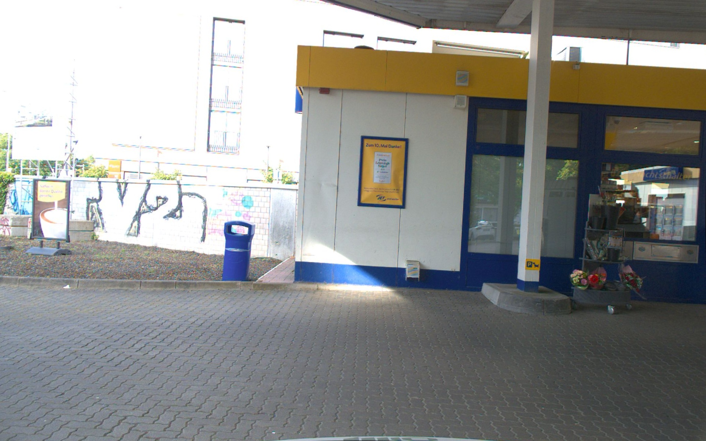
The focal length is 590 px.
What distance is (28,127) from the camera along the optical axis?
1869 cm

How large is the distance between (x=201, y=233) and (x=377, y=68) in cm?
823

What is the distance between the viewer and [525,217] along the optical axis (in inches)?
340

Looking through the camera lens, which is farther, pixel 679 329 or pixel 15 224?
pixel 15 224

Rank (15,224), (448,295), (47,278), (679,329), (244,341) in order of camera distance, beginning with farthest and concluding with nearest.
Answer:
(15,224) → (47,278) → (448,295) → (679,329) → (244,341)

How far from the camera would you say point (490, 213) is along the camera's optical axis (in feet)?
30.7

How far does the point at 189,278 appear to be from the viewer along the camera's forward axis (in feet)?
32.6

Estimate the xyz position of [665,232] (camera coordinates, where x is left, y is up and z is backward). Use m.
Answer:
(-4.82, -0.24, -9.34)

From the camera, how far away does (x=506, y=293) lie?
8.12m

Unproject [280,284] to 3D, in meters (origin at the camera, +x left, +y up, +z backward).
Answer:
(1.21, -1.00, -9.14)

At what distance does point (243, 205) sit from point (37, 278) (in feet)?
18.9

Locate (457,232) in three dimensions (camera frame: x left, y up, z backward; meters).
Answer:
(-1.55, -0.23, -9.29)

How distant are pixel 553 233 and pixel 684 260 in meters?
2.08

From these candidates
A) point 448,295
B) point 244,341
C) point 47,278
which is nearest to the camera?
point 244,341

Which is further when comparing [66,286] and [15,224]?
[15,224]

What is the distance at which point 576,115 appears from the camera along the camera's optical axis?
30.5 feet

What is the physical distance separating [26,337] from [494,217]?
258 inches

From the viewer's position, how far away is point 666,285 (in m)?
9.31

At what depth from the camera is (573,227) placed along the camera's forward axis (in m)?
9.38

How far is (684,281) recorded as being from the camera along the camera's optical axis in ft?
30.6

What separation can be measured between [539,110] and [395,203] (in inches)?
97.8

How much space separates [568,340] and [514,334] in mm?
580

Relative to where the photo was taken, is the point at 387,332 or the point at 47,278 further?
the point at 47,278
